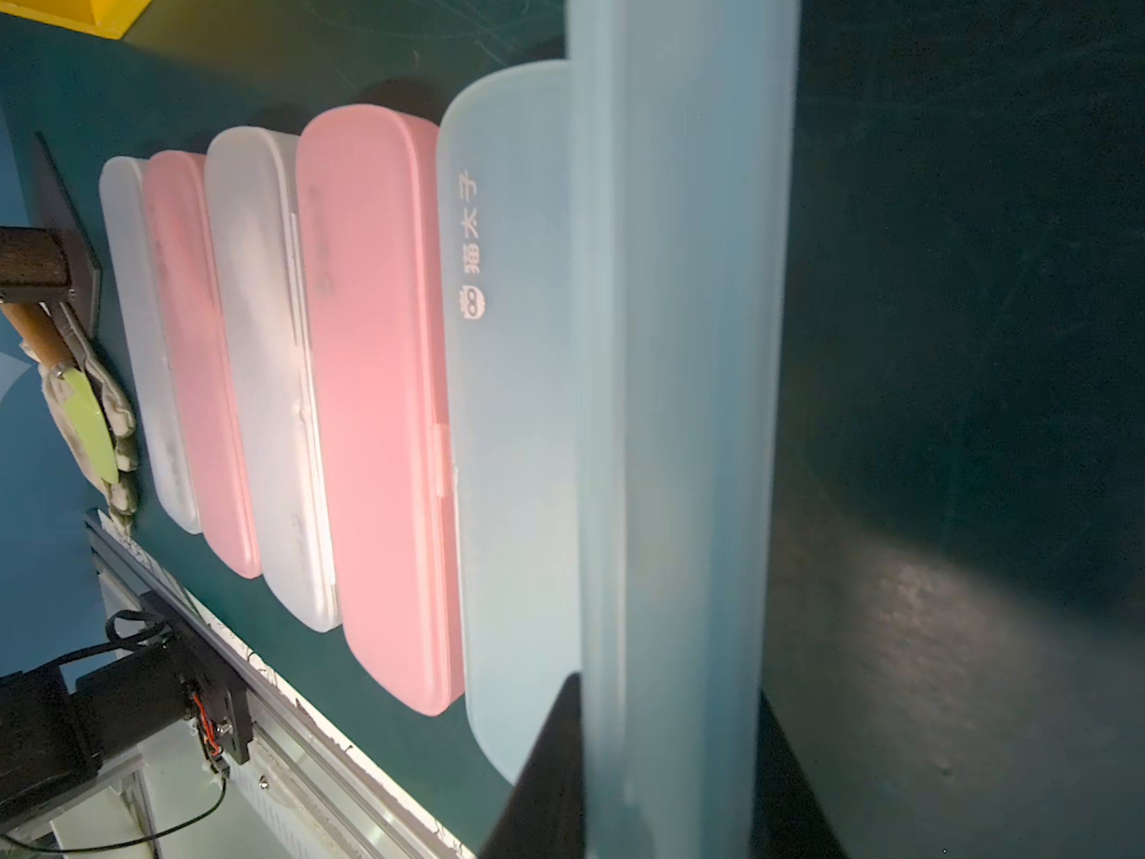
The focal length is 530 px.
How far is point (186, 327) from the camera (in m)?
0.28
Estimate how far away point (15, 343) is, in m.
0.55
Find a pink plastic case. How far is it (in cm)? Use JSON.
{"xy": [366, 160], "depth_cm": 17.7}
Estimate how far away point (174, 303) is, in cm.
28.6
